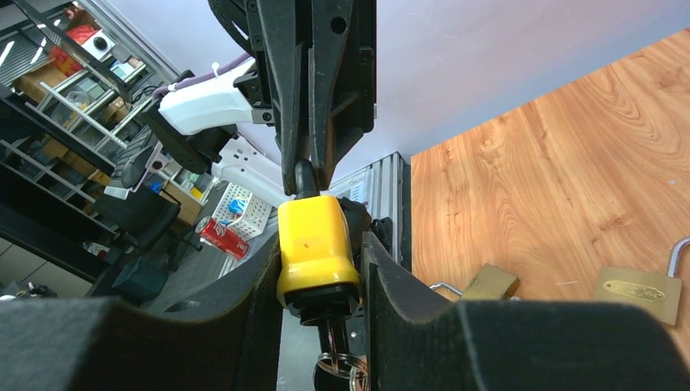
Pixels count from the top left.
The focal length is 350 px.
How far back from the lens is point (255, 283) in centimeters? Answer in a sentence.
Answer: Point (255, 283) sits about 8.9 cm away.
How far back from the lens is point (106, 274) in centimeters? Answer in a sentence.
Answer: Point (106, 274) sits about 352.2 cm away.
How far back from the lens is point (200, 172) in centimeters? Answer in a sentence.
Answer: Point (200, 172) sits about 52.2 cm away.
How far back from the lens is point (391, 296) in centimeters? Answer in a sentence.
Answer: Point (391, 296) sits about 7.9 cm away.
How far back from the lens is point (280, 27) in centimeters? Answer in a sentence.
Answer: Point (280, 27) sits about 16.9 cm away.
How far back from the lens is point (640, 217) in centimeters? Answer in a sentence.
Answer: Point (640, 217) sits about 41.5 cm away.
